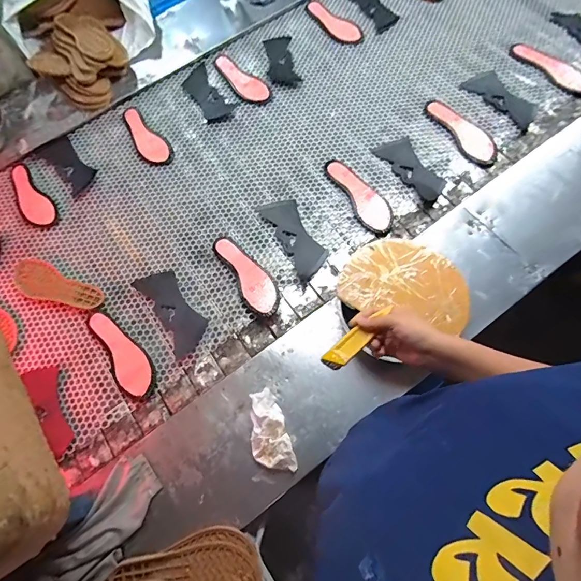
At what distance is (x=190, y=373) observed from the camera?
0.776 metres

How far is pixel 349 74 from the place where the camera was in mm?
1048

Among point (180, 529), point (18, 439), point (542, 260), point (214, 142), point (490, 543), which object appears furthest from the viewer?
point (214, 142)

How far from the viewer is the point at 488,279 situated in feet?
2.506

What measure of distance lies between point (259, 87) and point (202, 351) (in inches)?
29.53

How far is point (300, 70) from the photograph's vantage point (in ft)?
3.457

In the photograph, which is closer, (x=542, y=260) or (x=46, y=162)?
(x=542, y=260)

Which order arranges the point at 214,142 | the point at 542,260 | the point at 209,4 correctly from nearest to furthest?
1. the point at 542,260
2. the point at 214,142
3. the point at 209,4

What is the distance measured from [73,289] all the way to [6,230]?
272 millimetres

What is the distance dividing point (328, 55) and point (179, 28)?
1.517 ft

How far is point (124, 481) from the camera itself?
675mm

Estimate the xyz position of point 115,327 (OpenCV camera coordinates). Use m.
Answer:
(-0.385, 0.080, 0.810)

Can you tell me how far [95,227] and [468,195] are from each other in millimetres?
916

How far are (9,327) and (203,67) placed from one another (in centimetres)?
86.1

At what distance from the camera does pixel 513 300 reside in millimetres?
739

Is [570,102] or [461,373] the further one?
[570,102]

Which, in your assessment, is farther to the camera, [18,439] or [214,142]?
[214,142]

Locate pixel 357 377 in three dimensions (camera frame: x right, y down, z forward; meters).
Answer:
(0.129, 0.169, 0.715)

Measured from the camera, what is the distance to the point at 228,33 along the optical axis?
1125 mm

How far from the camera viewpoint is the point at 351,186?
89.5 cm

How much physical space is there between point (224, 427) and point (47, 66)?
1.097m

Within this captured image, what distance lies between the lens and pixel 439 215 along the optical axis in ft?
2.831

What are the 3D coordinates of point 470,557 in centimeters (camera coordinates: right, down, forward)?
(10.0, 14.8, 20.5)
